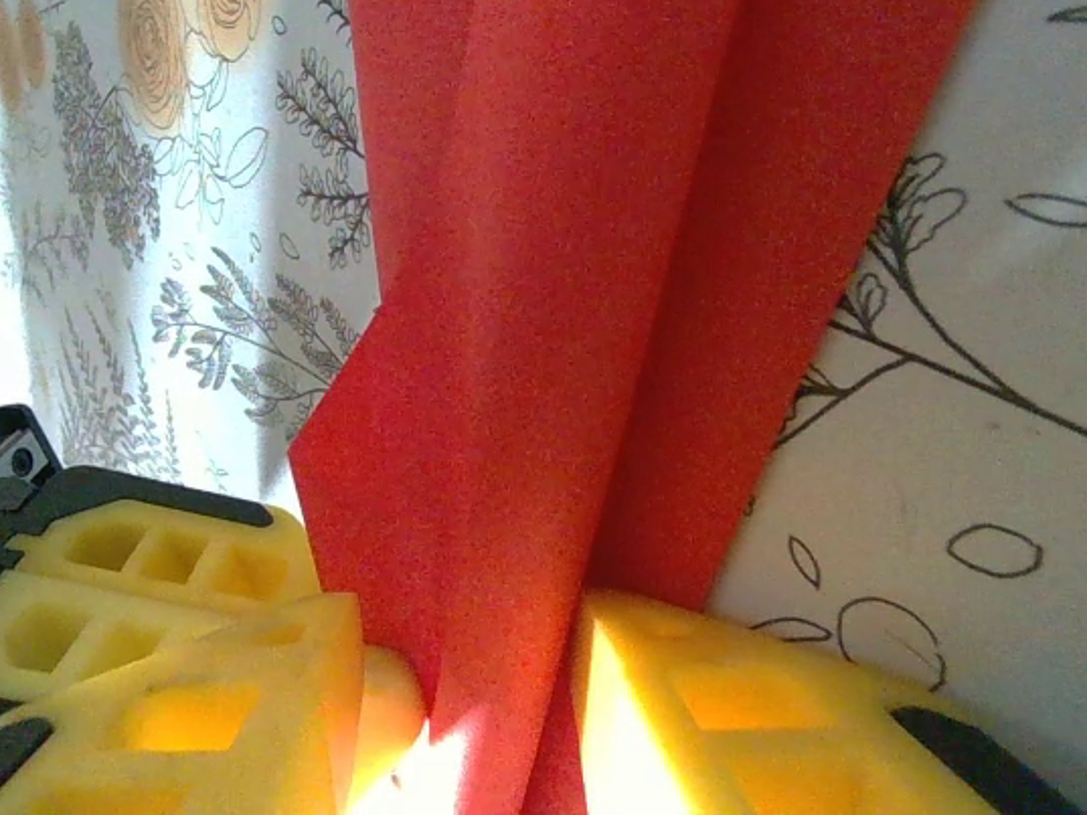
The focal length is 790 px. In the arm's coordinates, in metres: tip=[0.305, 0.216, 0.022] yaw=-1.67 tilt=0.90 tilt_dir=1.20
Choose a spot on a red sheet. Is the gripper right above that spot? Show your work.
Red sheet: at (464, 441)
Where the gripper would land: (469, 629)
Gap right in the picture ≈ 0.000 m
Gap up in the picture ≈ 0.023 m
Picture right, in the arm's axes = (cos(yaw), sin(yaw)) = (cos(-1.67), sin(-1.67)) = (-0.099, -0.995)
Picture up, in the arm's axes = (-sin(yaw), cos(yaw)) = (0.995, -0.099)
Move = gap right × picture right + gap up × picture up = 0.000 × (-0.099, -0.995) + 0.023 × (0.995, -0.099) = (0.023, -0.002) m
Goal = tip + move = (0.305, 0.216) + (0.023, -0.002) = (0.328, 0.214) m
Length of the move = √(0.023² + (-0.002)²) = 0.023 m
Lined up (within 0.02 m)? 0.023 ≥ 0.02, so no
